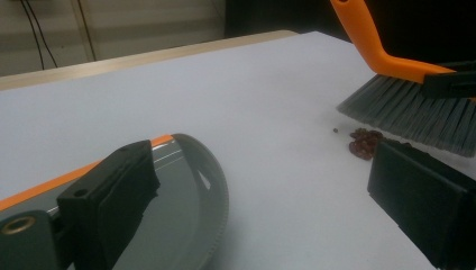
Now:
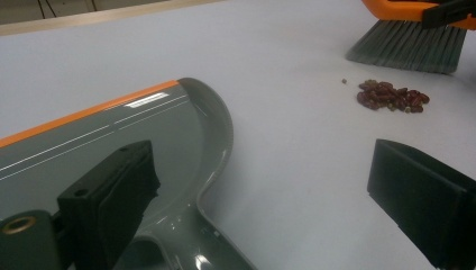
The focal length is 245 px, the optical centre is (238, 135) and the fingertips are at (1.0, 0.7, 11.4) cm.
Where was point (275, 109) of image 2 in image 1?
[269, 163]
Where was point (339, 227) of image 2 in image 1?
out of view
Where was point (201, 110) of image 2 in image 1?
[195, 167]
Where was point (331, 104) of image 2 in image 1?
[324, 155]
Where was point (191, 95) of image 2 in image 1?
[185, 150]
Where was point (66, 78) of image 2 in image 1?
[61, 134]
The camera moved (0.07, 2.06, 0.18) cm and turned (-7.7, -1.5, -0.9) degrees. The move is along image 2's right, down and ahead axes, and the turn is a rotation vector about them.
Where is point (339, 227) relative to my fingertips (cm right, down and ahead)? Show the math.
Match in image 1: out of view, so can't triangulate
Depth ≈ 16.3 cm
Right of the camera = (x − centre x) × depth / focal length = (339 − 238) × 16.3 / 245 = 6.7 cm
Down from the camera = (y − centre y) × depth / focal length = (227 − 135) × 16.3 / 245 = 6.1 cm
From the fingertips = (right, down, depth) − fingertips = (6.7, 6.1, 16.3) − (1.0, 0.7, 11.4) = (5.7, 5.4, 4.9) cm
Would the fingertips close on that exact spot? no
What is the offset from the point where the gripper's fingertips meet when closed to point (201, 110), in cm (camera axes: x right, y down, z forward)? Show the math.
Match in image 1: (195, 167)
Lens distortion: small
With the camera's turn undone = (195, 167) rotated by (7.7, 1.5, 0.9) degrees = (202, 133)
Parallax in y = 133 − 110 = 23 px
Pixels from centre = 133 − 135 = -2 px
Depth = (focal length × move down − pixels from centre × move ahead) / parallax = (245 × 2.06 − (-2) × 0.18) / 23 = (504.7 − (-0.36)) / 23 = 505.06 / 23 = 22.0 cm
Right of the camera = (x − centre x) × depth / focal length = (201 − 238) × 22.0 / 245 = -3.3 cm
Down from the camera = (y − centre y) × depth / focal length = (110 − 135) × 22.0 / 245 = -2.2 cm
From the fingertips = (right, down, depth) − fingertips = (-3.3, -2.2, 22.0) − (1.0, 0.7, 11.4) = (-4.3, -2.9, 10.6) cm
Would the fingertips close on that exact spot? no
